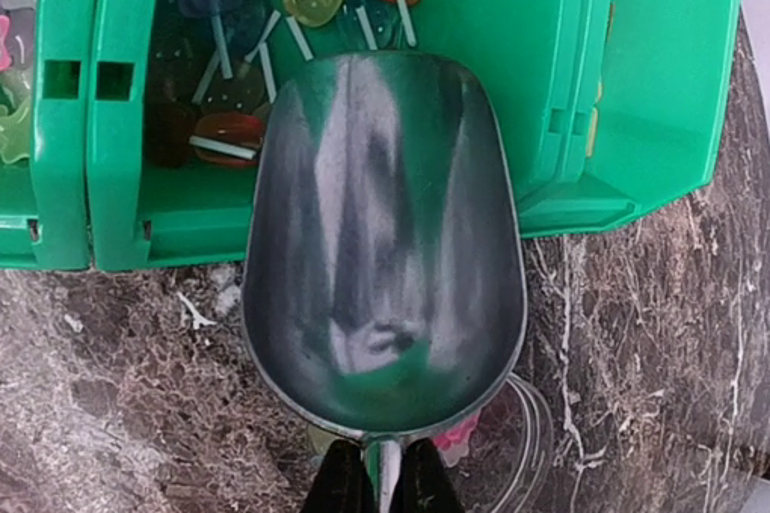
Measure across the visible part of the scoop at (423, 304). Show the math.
Physical span ≈ 5.7 cm
Edges: (243, 304), (524, 304)
Apparent span = 524 − 243 = 281 px
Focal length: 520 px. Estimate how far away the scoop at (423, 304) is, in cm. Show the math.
Distance from the camera = focal length × physical span ÷ apparent span = 520 × 5.7 ÷ 281 = 10.5 cm
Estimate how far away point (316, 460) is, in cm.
20.4
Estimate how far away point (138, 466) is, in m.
0.168
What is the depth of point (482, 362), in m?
0.097
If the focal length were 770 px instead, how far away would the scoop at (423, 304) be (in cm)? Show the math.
Distance from the camera = focal length × physical span ÷ apparent span = 770 × 5.7 ÷ 281 = 15.6 cm
